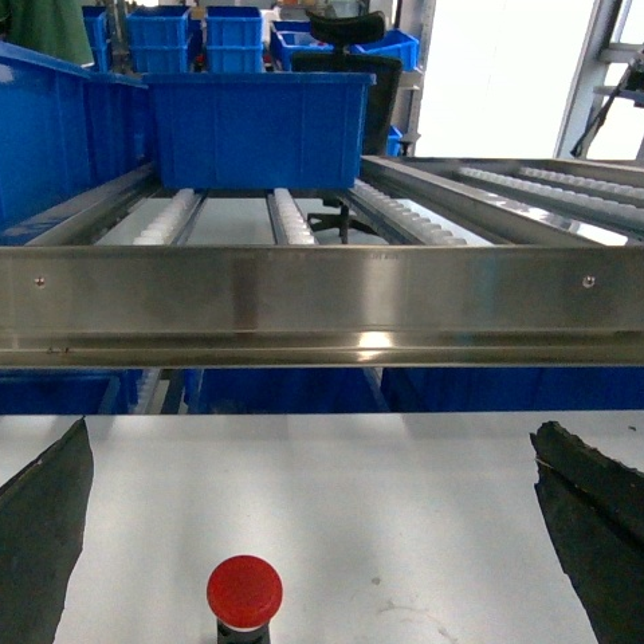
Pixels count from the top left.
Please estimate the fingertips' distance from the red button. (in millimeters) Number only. 200
